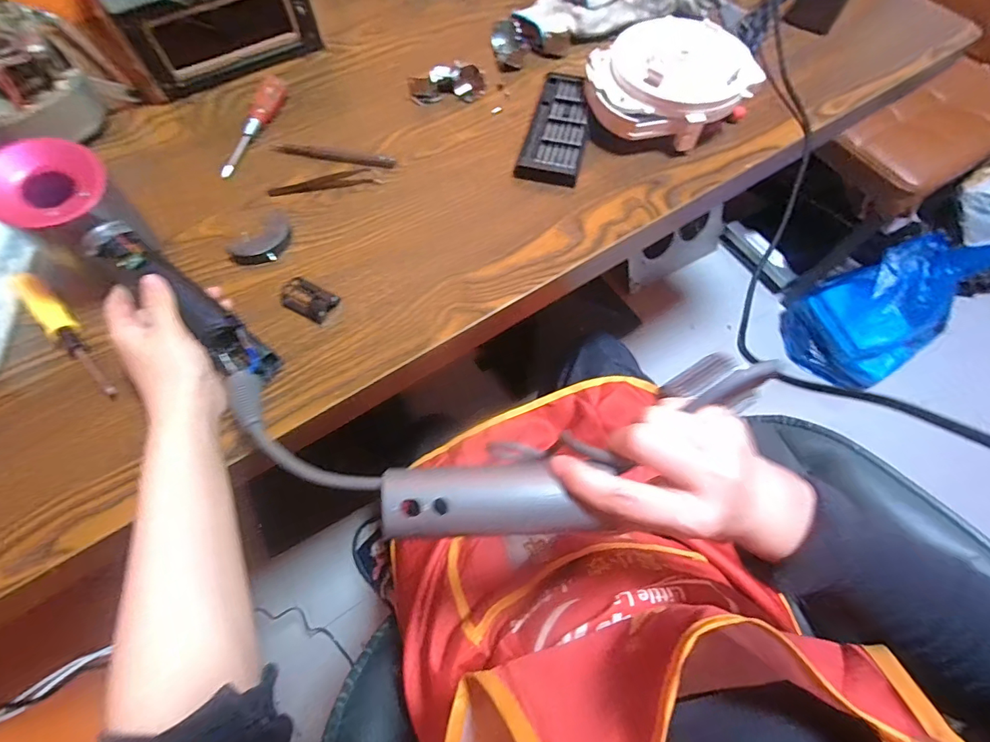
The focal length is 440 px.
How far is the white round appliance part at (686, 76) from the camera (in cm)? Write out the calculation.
Edge pixels: (609, 133), (725, 29)
Actual span parallel to the image plane ≈ 16.5 cm
Span in the image = sqrt((725 - 609)^2 + (133 - 29)^2) = 156 px
Distance from the camera = focal length * actual span / span in the image = 440 * 16.5 / 156 = 46.5 cm
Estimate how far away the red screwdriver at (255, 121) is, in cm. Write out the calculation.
Edge pixels: (280, 79), (222, 178)
Actual span parallel to the image plane ≈ 12.3 cm
Span in the image = sqrt((280 - 222)^2 + (178 - 79)^2) = 115 px
Distance from the camera = focal length * actual span / span in the image = 440 * 12.3 / 115 = 47.1 cm
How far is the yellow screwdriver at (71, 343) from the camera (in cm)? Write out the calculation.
Edge pixels: (18, 274), (117, 396)
Actual span parallel to the image plane ≈ 12.8 cm
Span in the image = sqrt((117 - 18)^2 + (396 - 274)^2) = 157 px
Distance from the camera = focal length * actual span / span in the image = 440 * 12.8 / 157 = 35.9 cm
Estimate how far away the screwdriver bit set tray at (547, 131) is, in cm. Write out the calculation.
Edge pixels: (575, 76), (544, 183)
Actual span parallel to the image plane ≈ 12.1 cm
Span in the image = sqrt((575 - 544)^2 + (183 - 76)^2) = 111 px
Distance from the camera = focal length * actual span / span in the image = 440 * 12.1 / 111 = 48.0 cm
